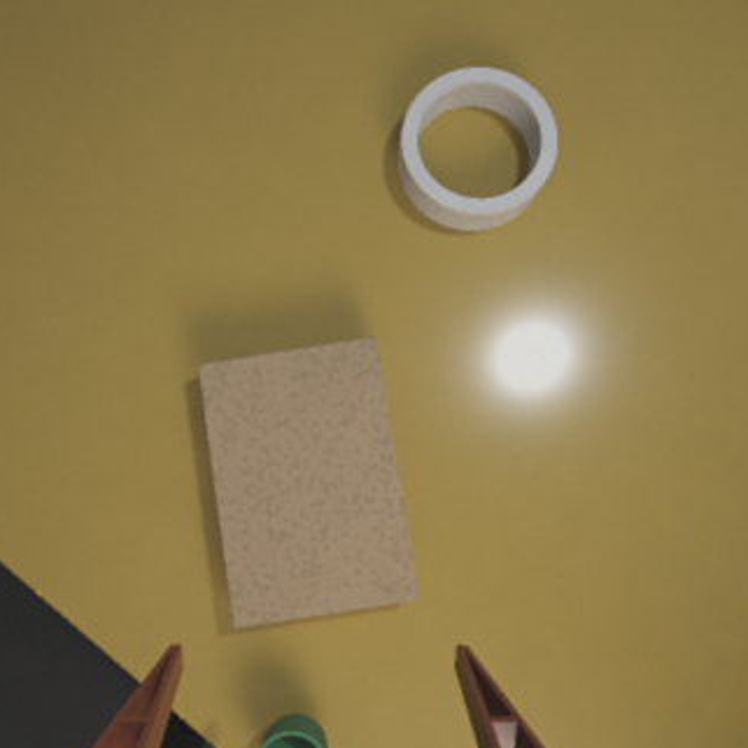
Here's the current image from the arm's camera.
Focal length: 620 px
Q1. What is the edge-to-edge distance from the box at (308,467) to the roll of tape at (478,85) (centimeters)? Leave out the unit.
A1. 9.2

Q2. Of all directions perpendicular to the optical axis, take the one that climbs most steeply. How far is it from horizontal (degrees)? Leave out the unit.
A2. 12

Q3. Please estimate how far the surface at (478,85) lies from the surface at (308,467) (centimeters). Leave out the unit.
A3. 26.0

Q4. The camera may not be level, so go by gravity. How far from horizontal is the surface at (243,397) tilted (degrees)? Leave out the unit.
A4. 0

